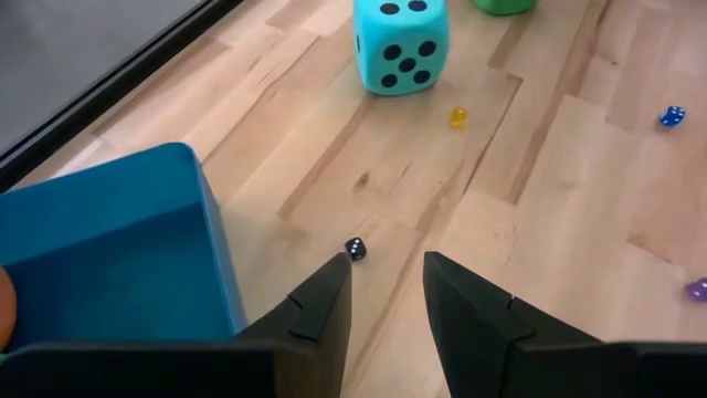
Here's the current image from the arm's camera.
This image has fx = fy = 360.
ok so the spot at (369, 92) and the spot at (476, 370), which one is further away from the camera in this shot
=> The spot at (369, 92).
I want to know how far the spot at (322, 43) is from the camera.
=> The spot at (322, 43) sits about 41.6 cm away.
Taking 50 cm as the threshold, is the spot at (324, 155) beyond it from the camera? (yes/no)
=> no
